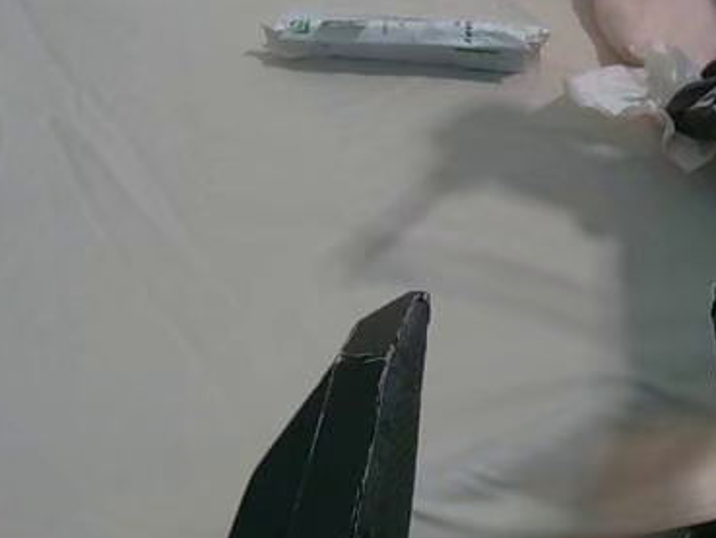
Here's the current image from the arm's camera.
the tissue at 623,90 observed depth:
14 in
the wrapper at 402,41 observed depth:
16 in
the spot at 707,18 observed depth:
16 in
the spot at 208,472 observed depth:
10 in
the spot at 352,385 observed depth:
3 in
